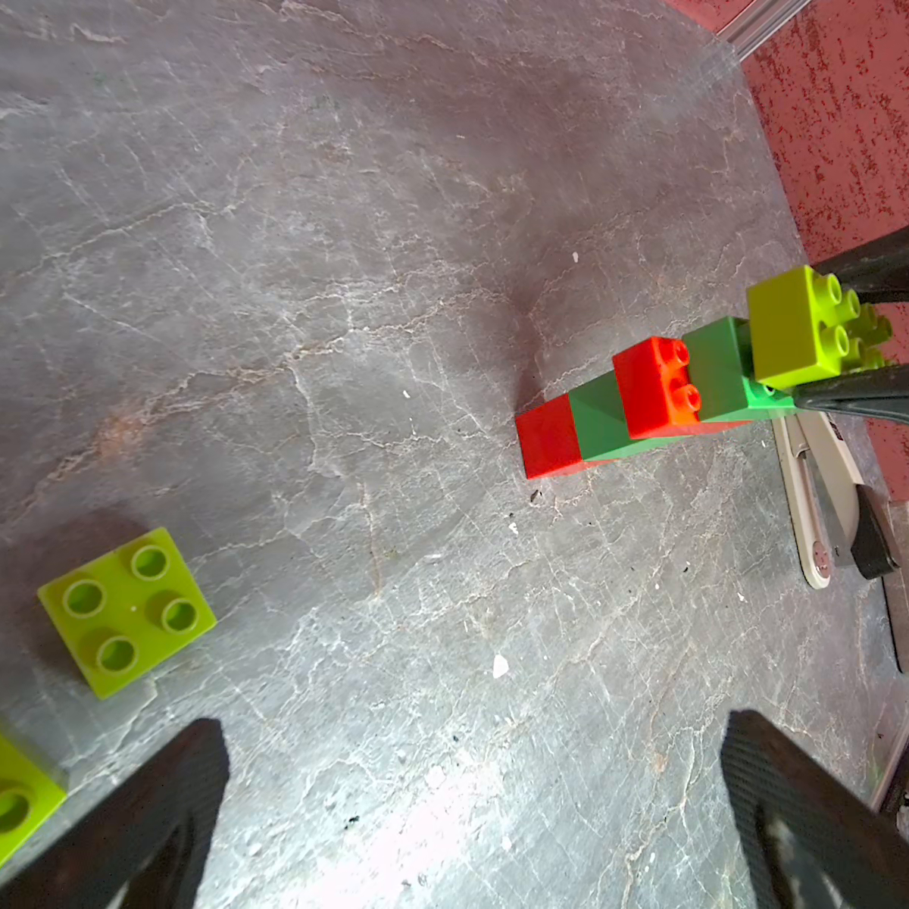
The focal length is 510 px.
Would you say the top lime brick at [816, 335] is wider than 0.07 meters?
Nope
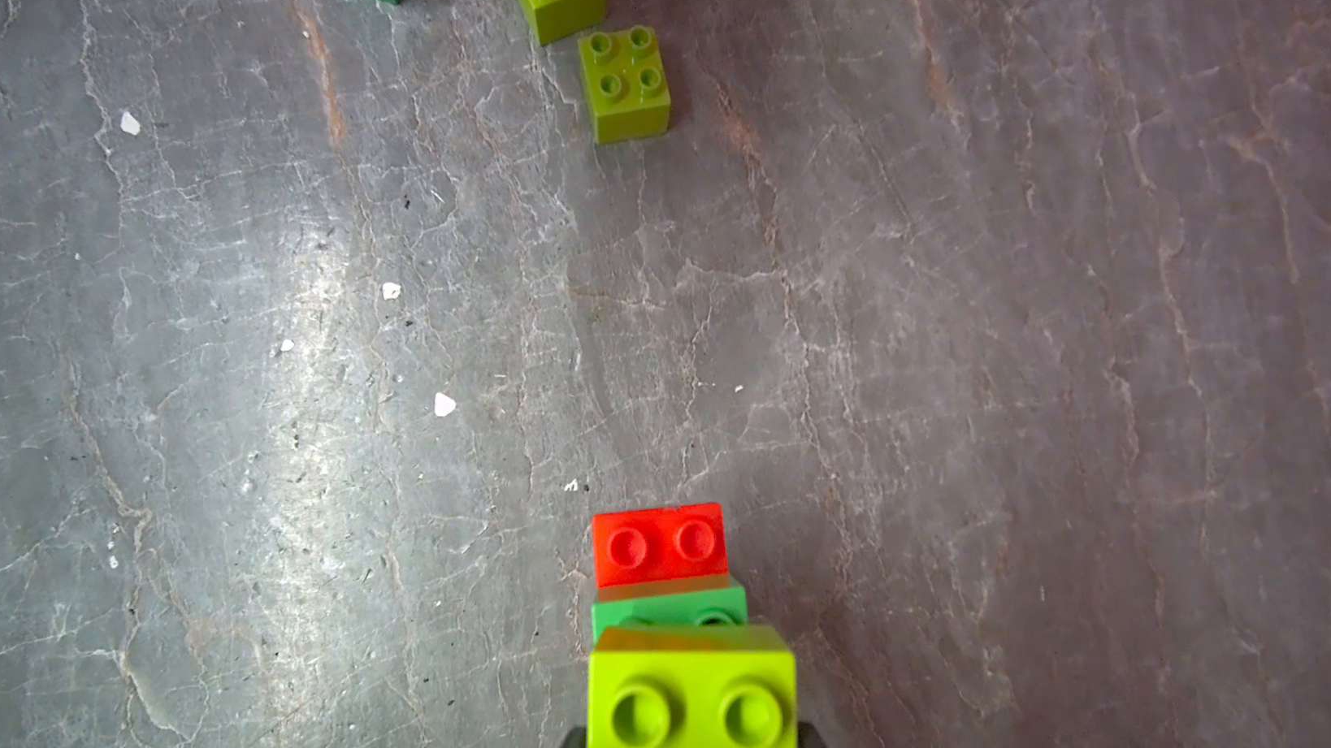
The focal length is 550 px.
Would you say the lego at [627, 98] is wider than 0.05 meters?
Nope
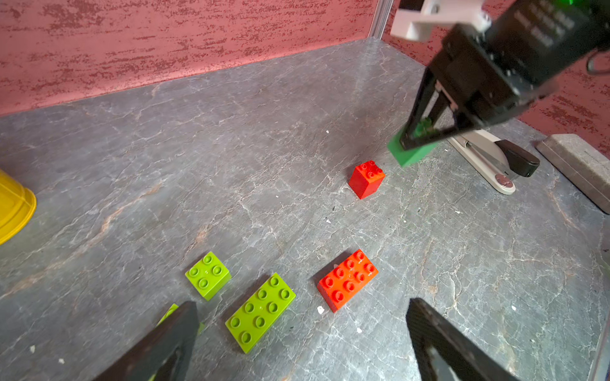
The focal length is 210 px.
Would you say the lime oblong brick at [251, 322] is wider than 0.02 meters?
Yep
